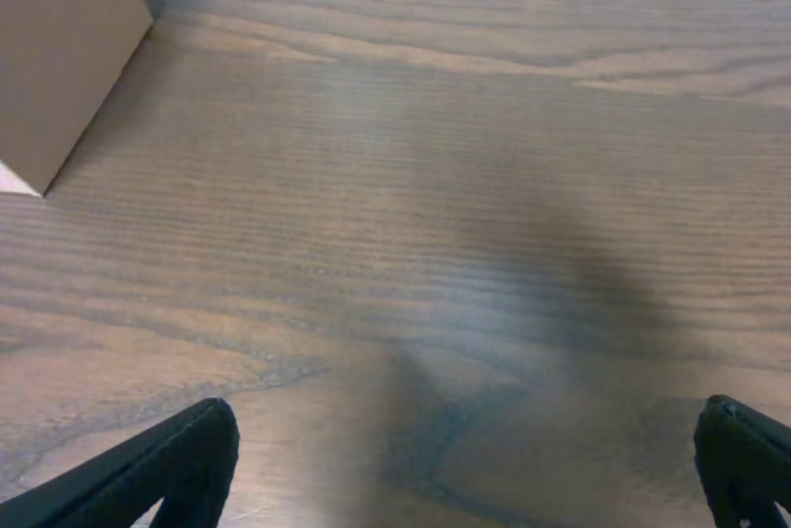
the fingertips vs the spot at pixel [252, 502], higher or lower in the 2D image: higher
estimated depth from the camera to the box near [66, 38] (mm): 225
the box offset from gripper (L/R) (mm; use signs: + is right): -190
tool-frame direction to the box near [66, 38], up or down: up
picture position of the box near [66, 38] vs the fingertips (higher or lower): higher
